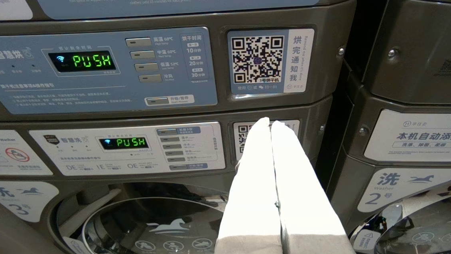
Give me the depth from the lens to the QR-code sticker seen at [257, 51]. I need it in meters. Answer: Estimated at 0.308 m.
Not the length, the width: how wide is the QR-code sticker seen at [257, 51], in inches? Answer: About 2.4 in, judging by the image.
